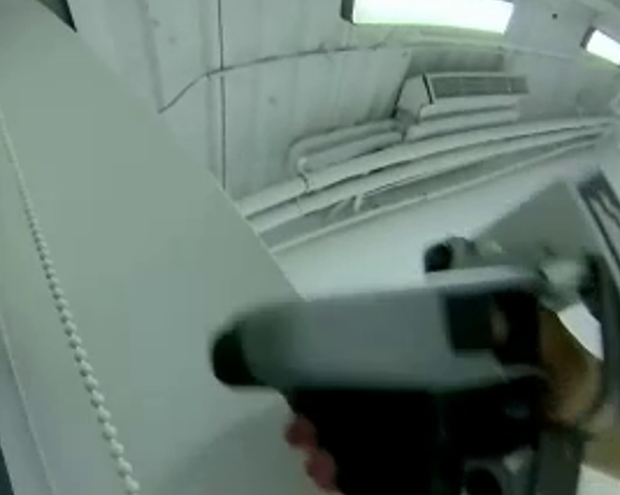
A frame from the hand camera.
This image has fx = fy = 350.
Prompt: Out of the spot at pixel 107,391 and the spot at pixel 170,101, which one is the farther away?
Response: The spot at pixel 170,101

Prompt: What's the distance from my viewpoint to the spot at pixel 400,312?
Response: 4.0 inches

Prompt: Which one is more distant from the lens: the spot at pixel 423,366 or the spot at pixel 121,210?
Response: The spot at pixel 121,210

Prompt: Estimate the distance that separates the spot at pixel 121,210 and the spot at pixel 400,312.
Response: 10.7 inches

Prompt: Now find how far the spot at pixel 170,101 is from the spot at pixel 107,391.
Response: 72.6 inches

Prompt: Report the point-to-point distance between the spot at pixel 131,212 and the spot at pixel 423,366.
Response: 10.8 inches

